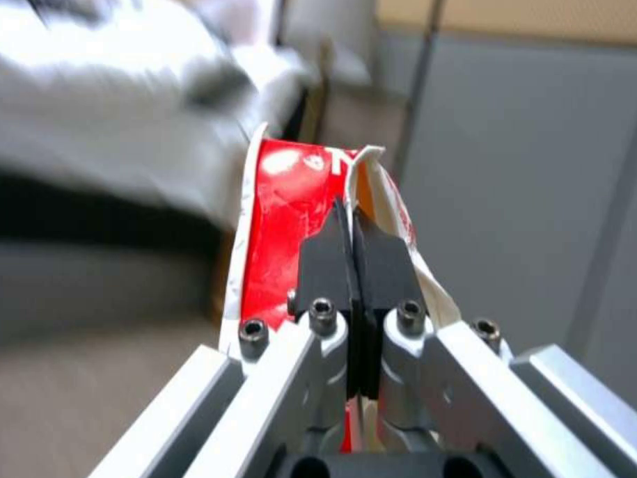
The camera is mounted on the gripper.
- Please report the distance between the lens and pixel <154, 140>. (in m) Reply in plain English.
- In this image, the depth of pixel <154, 140> is roughly 0.877 metres.
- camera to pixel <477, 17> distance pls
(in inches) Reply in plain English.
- Relative to the camera, pixel <477, 17> sits at a depth of 37.5 inches.
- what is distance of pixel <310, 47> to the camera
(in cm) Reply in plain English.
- Seen from the camera, pixel <310, 47> lies at a depth of 102.2 centimetres.
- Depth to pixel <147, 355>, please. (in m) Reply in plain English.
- Pixel <147, 355> sits 0.910 metres from the camera.
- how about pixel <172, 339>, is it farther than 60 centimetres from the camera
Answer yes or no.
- yes
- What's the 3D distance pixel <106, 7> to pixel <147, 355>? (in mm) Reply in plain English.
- The real-world distance between pixel <106, 7> and pixel <147, 355> is approximately 694 millimetres.
